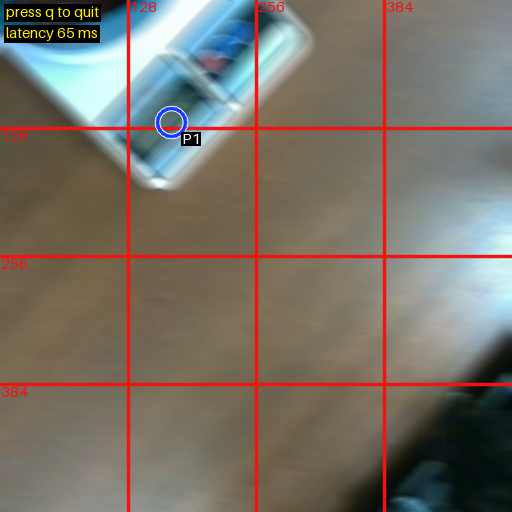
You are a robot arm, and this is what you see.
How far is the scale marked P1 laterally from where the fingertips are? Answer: 0.035 m left
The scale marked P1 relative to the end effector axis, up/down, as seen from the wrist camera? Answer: 0.006 m up
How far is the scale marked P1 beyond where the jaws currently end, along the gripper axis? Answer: 0.261 m
